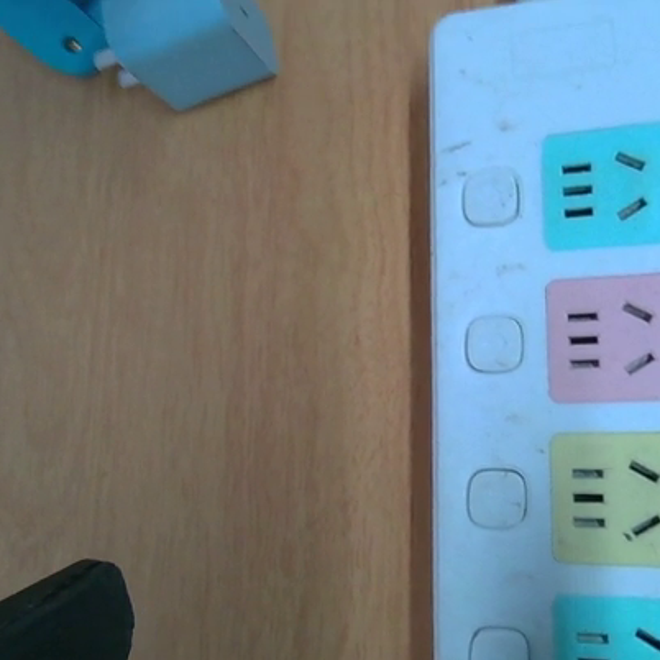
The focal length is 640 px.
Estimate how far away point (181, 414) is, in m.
0.233
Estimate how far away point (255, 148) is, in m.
0.238
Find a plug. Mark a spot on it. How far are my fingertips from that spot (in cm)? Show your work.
Where the fingertips would meet: at (429, 600), depth ≈ 9.5 cm
Plug: at (194, 41), depth ≈ 21.0 cm
Forward = object depth - fingertip depth = 21.0 - 9.5 = 11.5 cm
Right of the fingertips ≈ -7.7 cm
Down from the fingertips ≈ -14.3 cm
Distance = √(forward² + right² + down²) = √(11.5² + (-7.7)² + (-14.3)²) = 19.9 cm
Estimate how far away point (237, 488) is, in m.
0.225
